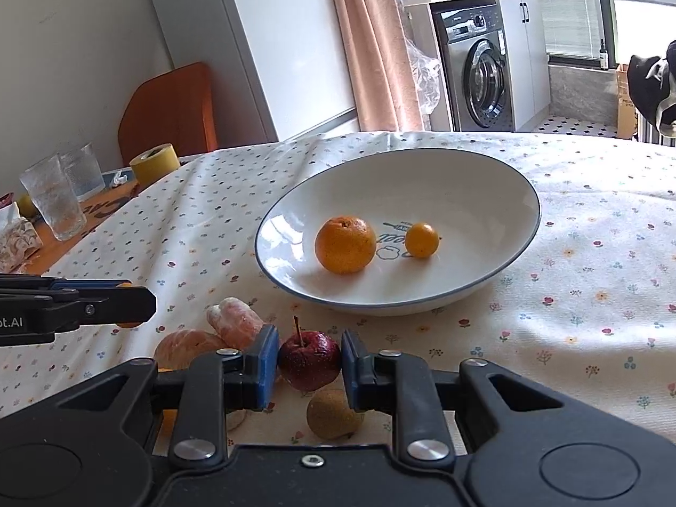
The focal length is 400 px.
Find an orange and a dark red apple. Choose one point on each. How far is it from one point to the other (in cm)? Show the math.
Orange: at (346, 242), depth ≈ 26.7 cm
Dark red apple: at (307, 360), depth ≈ 12.0 cm
Offset in the image plane ≈ 4.4 cm
Depth offset = 26.7 − 12.0 = 14.7 cm
Straight-line distance = √(offset in the image plane² + depth offset²) = √(4.4² + 14.7²) = 15.3 cm
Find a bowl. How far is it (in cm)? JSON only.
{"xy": [482, 206], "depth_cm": 28.7}
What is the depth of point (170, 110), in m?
1.19
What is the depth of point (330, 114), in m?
1.20
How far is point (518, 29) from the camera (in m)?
1.79
